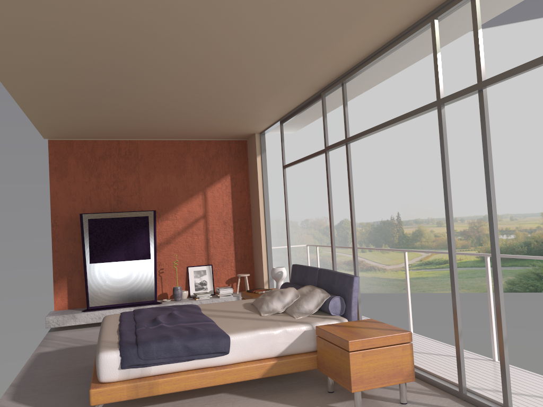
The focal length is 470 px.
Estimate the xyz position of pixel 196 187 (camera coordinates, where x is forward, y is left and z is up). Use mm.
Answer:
(8692, 1377, 299)

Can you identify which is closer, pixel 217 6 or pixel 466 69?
pixel 217 6

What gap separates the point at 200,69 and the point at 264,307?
2.59 meters

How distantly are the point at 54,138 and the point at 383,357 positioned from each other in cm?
663

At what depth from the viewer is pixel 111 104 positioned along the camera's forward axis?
240 inches

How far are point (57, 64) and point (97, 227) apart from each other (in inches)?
145

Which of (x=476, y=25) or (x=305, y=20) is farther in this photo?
(x=305, y=20)

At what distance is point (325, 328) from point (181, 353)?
48.5 inches

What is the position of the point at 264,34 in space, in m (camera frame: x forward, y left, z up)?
(4.15, 0.06, 1.49)

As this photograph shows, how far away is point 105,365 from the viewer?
3.69m

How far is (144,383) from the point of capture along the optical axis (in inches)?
146

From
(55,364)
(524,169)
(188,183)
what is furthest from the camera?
(524,169)

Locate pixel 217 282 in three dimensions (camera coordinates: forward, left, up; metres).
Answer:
(8.70, 1.00, -1.47)

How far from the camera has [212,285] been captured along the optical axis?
28.2 feet

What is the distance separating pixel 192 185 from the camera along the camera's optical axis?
28.4ft

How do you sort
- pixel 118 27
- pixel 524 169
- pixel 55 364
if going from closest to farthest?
pixel 118 27
pixel 55 364
pixel 524 169

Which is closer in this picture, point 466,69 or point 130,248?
point 130,248

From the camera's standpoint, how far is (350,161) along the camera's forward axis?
215 inches

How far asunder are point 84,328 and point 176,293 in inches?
60.6

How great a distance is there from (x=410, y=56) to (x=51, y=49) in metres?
3.51

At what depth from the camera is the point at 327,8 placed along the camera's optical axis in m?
3.71

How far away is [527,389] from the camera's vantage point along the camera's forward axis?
12.1 feet

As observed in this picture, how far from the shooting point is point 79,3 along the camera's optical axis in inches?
134
